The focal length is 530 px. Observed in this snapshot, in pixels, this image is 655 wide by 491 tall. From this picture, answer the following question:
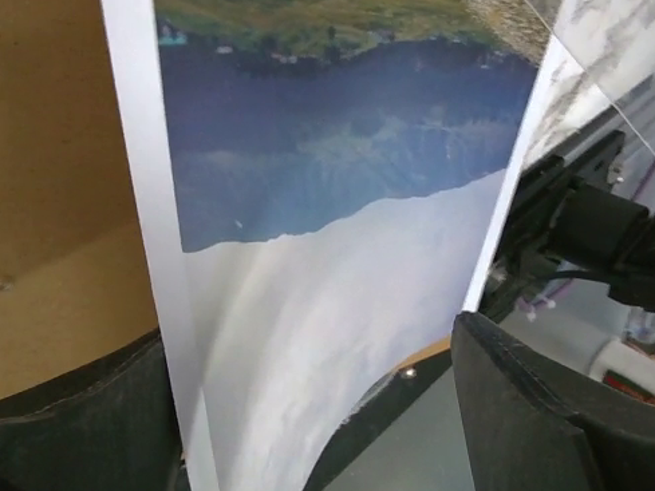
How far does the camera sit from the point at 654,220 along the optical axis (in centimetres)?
36.2

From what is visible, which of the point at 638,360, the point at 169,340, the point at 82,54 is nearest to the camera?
the point at 169,340

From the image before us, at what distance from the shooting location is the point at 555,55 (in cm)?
32.2

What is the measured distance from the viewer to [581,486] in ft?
0.21

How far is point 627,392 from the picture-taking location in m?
0.73

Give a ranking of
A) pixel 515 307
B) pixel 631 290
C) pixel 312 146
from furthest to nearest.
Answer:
pixel 515 307 > pixel 631 290 > pixel 312 146

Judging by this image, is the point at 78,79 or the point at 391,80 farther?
the point at 391,80

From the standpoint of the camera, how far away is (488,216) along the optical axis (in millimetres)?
349

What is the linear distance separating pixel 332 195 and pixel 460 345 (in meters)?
0.12

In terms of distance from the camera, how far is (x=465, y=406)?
0.428 feet

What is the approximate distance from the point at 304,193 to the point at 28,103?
10.6 centimetres

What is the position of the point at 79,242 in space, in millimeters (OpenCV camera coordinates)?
(-79, -1, 171)

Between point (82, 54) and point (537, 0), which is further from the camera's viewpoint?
point (537, 0)

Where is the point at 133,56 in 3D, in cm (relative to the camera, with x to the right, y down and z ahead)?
(-5.5, -5.4, 15.3)

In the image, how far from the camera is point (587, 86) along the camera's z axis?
1.224 ft

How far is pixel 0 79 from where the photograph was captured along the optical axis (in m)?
0.14

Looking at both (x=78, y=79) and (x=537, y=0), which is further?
(x=537, y=0)

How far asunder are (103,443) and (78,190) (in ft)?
0.33

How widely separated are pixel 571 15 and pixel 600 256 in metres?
0.17

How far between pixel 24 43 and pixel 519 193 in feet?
1.04

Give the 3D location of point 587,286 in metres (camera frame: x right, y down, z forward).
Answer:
(0.296, 0.047, 0.580)

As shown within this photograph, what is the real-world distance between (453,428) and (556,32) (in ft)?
1.16

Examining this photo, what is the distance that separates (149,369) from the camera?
106 millimetres
